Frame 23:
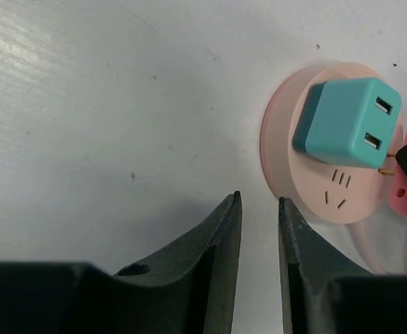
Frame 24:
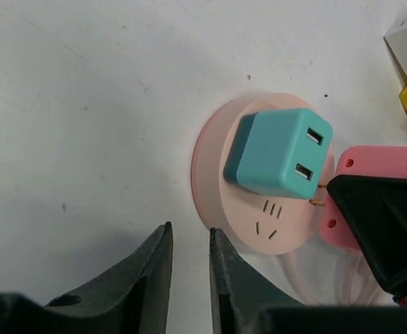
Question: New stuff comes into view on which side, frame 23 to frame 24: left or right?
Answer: right

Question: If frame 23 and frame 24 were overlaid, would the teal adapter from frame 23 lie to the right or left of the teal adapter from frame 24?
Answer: right

